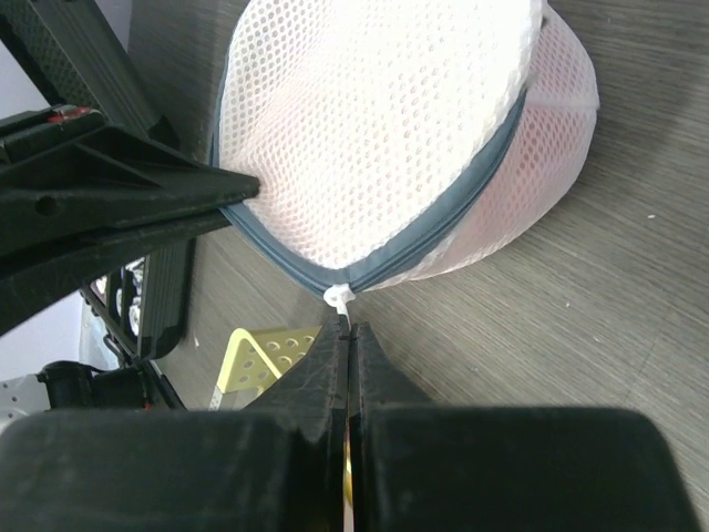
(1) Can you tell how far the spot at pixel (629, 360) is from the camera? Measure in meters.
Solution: 0.226 m
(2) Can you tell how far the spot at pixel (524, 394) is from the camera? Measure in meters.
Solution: 0.267 m
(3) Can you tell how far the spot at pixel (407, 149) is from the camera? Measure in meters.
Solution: 0.163 m
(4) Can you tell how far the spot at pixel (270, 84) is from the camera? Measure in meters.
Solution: 0.210 m
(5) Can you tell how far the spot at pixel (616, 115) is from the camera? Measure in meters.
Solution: 0.222 m
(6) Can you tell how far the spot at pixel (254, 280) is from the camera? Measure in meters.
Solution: 0.465 m
